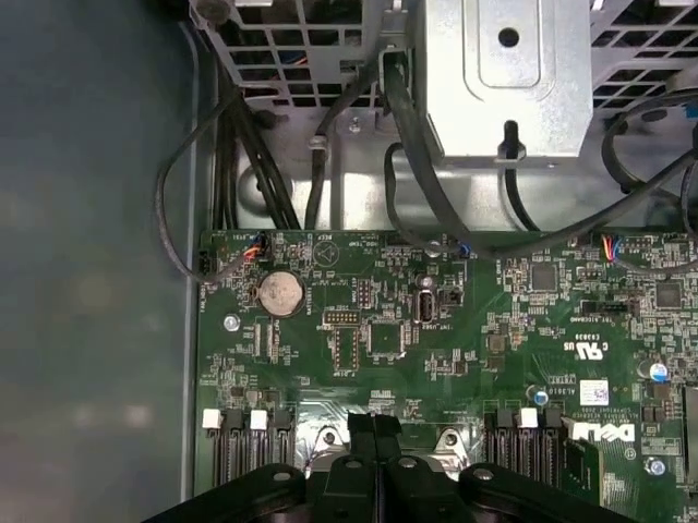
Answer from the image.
* **true distance the point at (467,455) to the green motherboard seen at (360,327) (mm):** 77
* **which farther the point at (242,244) or the point at (261,483):** point at (242,244)
* **the green motherboard seen at (360,327) z-depth (mm):** 203
* **the point at (124,401) z-depth (mm):** 146
* **depth of the point at (310,320) (mm):** 204
* **estimated depth of the point at (467,455) (mm):** 197
